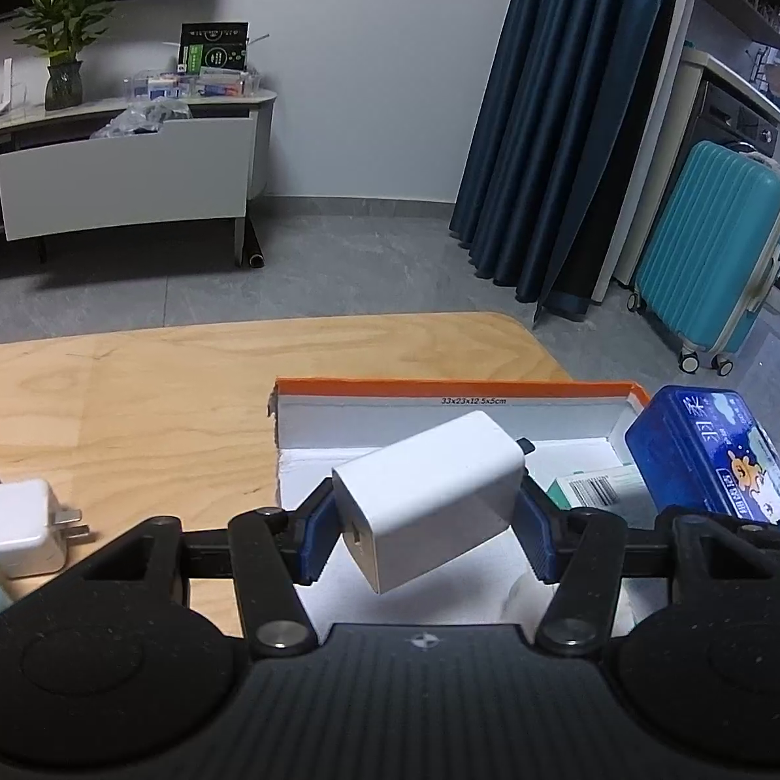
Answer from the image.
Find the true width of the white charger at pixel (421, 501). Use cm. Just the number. 5.2
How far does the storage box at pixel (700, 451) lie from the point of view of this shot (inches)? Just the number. 5.8
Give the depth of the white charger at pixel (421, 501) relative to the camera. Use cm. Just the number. 11.2
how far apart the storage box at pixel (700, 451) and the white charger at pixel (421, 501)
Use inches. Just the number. 4.0
